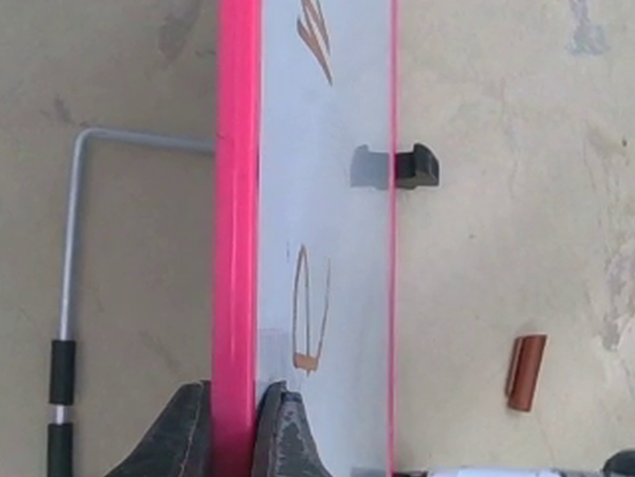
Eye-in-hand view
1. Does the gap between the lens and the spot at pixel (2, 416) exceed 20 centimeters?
yes
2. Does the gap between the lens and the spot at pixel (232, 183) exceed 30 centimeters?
no
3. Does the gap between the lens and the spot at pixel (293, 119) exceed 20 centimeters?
no
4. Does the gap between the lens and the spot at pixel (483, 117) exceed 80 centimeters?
no
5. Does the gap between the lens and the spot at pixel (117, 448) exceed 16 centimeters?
yes
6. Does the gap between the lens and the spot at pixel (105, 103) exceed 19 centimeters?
yes
